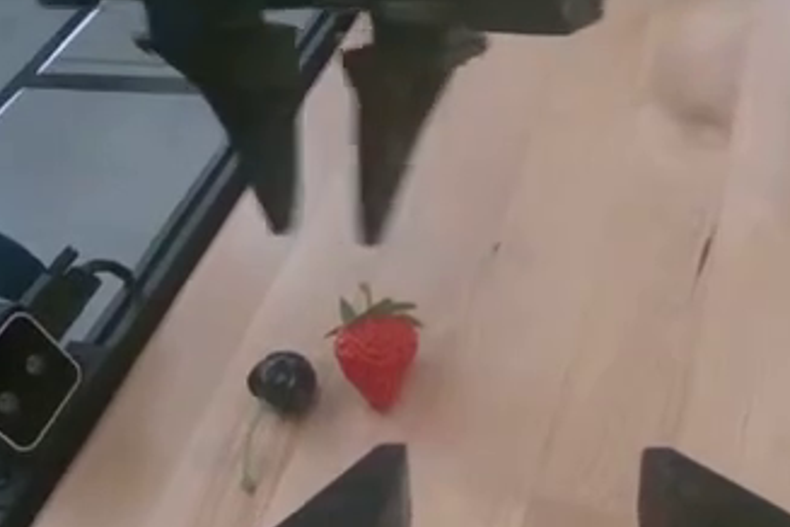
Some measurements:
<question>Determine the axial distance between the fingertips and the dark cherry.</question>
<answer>Approx. 7.3 inches.</answer>
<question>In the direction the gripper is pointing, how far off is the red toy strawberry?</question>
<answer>Approx. 7.2 inches.</answer>
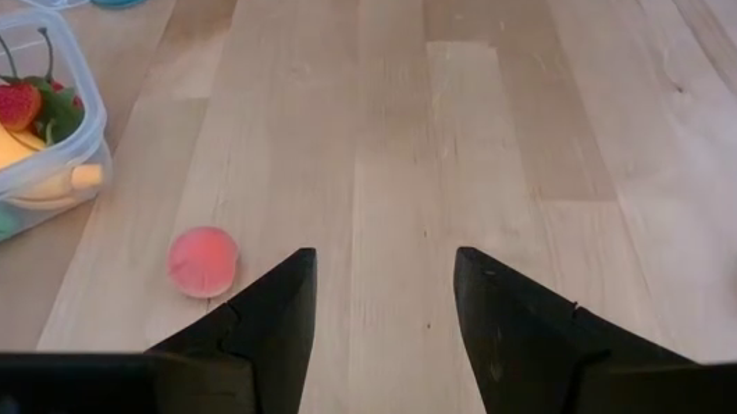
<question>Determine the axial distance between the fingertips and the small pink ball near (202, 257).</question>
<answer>Approx. 3.2 inches.</answer>
